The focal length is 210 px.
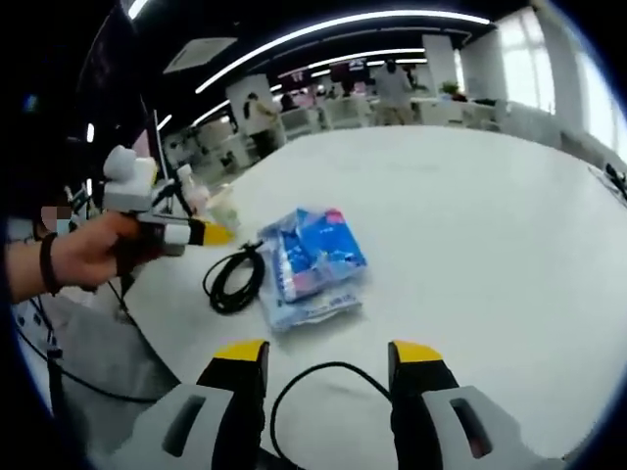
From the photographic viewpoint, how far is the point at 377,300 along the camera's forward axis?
22.0 centimetres

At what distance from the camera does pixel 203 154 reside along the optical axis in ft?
12.336

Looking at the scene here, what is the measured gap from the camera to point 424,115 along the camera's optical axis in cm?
232.1

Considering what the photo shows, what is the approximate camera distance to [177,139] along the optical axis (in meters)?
3.409

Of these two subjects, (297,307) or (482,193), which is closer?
(297,307)

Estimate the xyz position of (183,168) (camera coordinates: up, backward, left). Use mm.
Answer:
(160, -344, 294)

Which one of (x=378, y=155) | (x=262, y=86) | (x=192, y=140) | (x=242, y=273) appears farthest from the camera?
(x=192, y=140)

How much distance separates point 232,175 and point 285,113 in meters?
1.662

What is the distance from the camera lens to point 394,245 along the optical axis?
0.278 m

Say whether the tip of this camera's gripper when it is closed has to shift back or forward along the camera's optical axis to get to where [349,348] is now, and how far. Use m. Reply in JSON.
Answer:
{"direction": "forward", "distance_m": 0.059}

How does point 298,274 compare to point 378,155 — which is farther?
point 378,155

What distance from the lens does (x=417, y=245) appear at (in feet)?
0.873

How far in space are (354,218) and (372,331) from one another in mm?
203

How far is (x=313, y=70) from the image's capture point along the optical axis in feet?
7.946

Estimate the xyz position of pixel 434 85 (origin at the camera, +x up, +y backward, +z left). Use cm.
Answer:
(362.3, -313.5, -254.4)

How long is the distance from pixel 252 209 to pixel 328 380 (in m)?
0.427

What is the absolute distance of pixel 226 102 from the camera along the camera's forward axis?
10.948 ft

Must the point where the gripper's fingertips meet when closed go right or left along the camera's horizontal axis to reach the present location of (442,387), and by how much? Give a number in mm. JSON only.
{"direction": "right", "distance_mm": 35}

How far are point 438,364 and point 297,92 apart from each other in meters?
3.543

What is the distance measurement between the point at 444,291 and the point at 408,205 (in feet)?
0.615

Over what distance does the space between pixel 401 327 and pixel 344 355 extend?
64 millimetres

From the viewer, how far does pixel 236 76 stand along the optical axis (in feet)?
9.846

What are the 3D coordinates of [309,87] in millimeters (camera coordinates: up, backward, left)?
(2518, -2610, 217)

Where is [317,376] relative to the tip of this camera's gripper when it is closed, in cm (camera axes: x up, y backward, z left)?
(-7.2, -4.2, 1.6)

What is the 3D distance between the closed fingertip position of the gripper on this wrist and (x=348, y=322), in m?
0.088

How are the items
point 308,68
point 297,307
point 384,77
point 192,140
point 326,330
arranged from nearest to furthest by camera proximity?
point 326,330, point 297,307, point 384,77, point 308,68, point 192,140

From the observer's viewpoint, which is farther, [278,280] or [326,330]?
[278,280]
